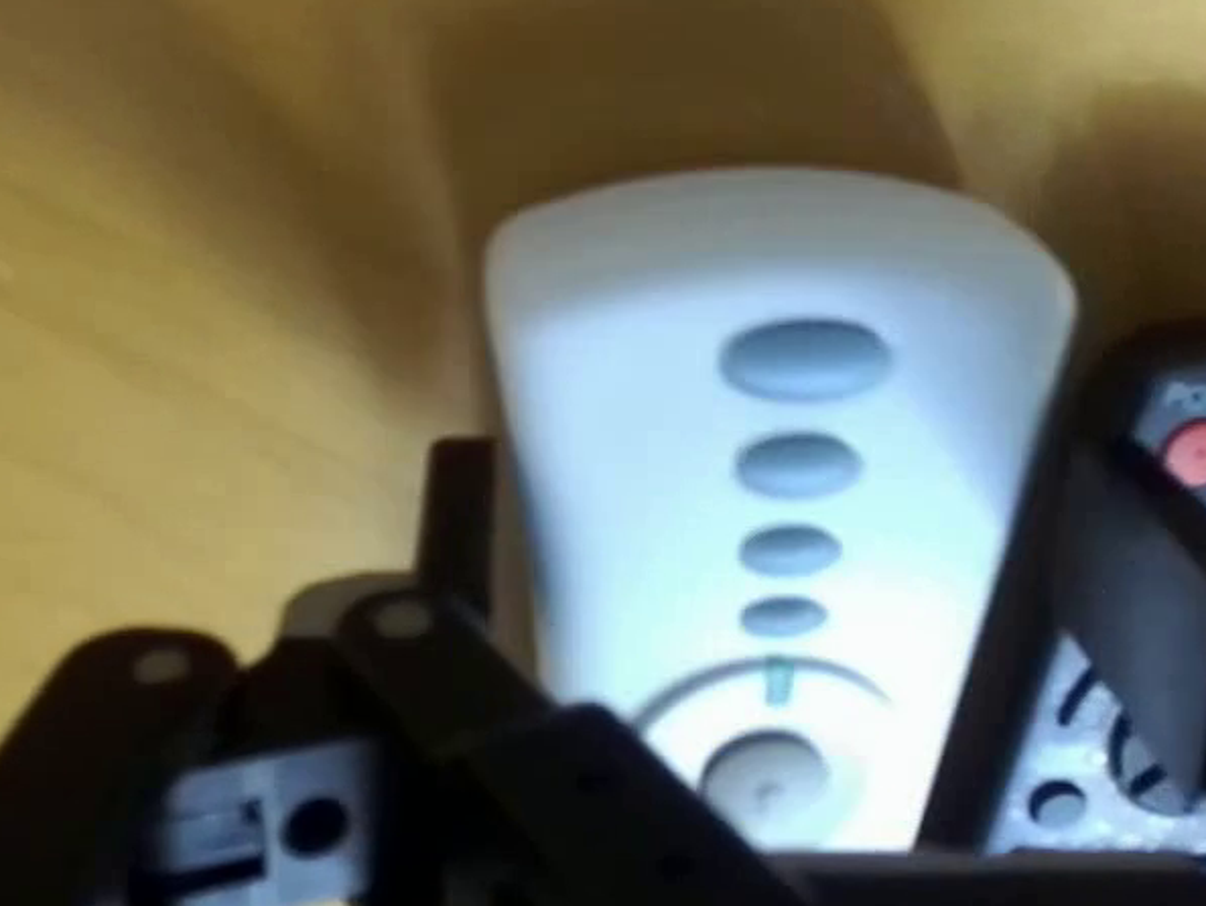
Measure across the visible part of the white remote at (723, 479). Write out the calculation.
True span ~ 5.5 cm
Edge pixels: (506, 414), (1000, 563)
Apparent span = sqrt((1000 - 506)**2 + (563 - 414)**2) = 516 px
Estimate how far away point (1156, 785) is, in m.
0.183
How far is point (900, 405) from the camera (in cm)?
14.6
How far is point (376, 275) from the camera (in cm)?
16.9
